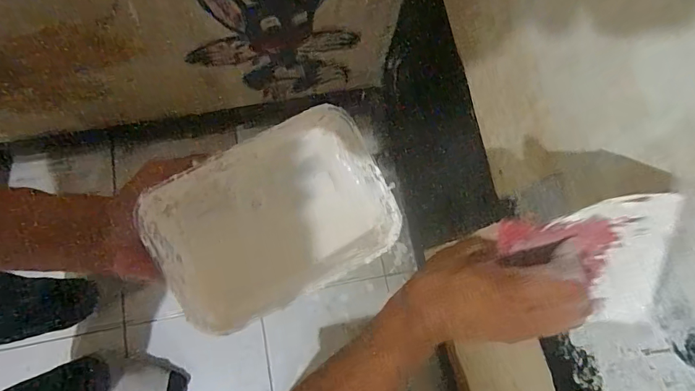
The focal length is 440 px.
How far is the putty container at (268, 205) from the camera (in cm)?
33.8
